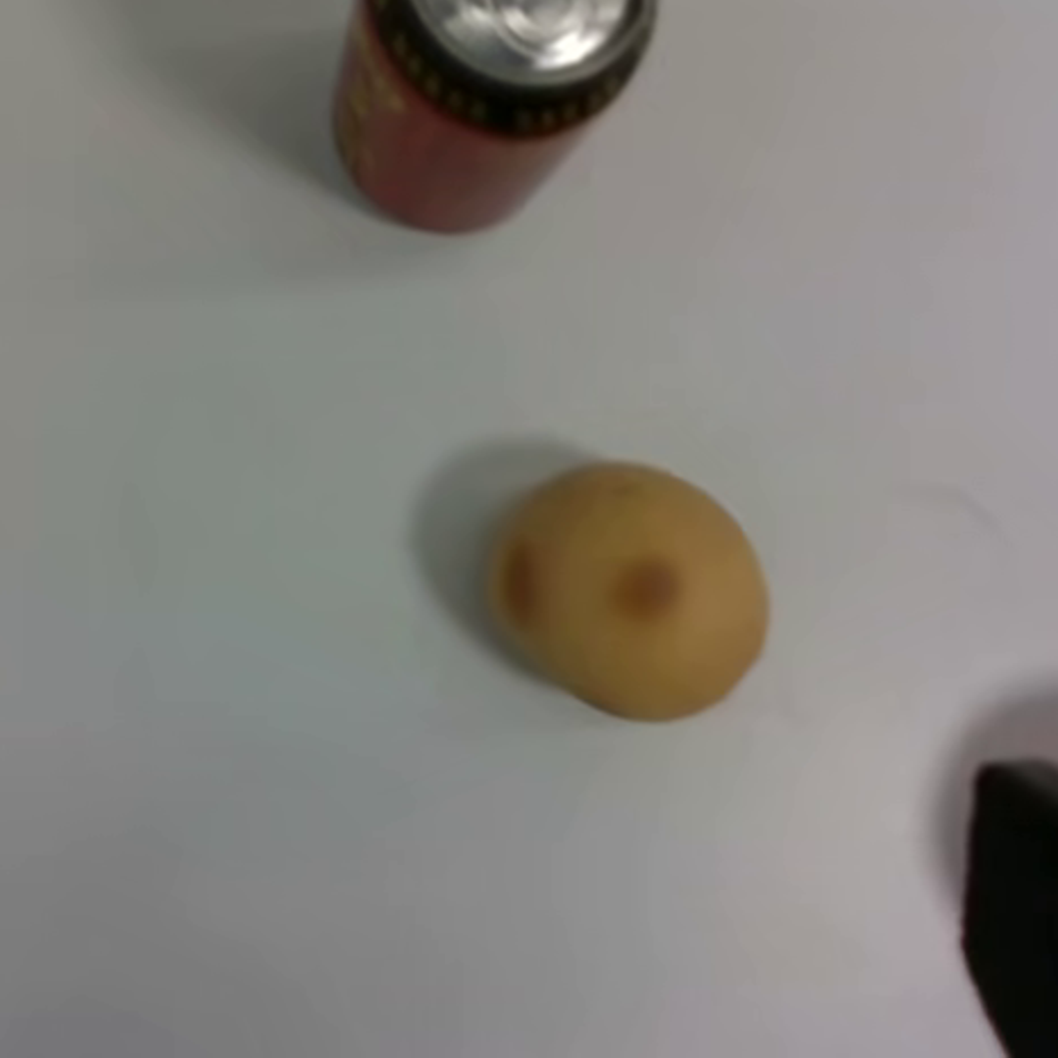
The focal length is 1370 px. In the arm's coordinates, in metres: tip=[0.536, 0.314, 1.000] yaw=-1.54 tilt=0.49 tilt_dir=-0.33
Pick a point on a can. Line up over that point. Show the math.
Can: at (477, 71)
Spot straight below the gripper: (228, 681)
Offset right in the image ≈ 0.044 m
Offset up in the image ≈ 0.131 m
Image right, in the arm's axes = (cos(yaw), sin(yaw)) = (cos(-1.54), sin(-1.54)) = (0.031, -1.000)
Image up, in the arm's axes = (-sin(yaw), cos(yaw)) = (1.000, 0.031)
Move = offset right · image right + offset up · image up = 0.044 · (0.031, -1.000) + 0.131 · (1.000, 0.031) = (0.132, -0.040) m
New position = tip + move = (0.536, 0.314) + (0.132, -0.040) = (0.668, 0.274) m
Distance to move = √(0.132² + (-0.040)²) = 0.138 m
Lined up before moving (within 0.02 m)? 0.138 ≥ 0.02, so no
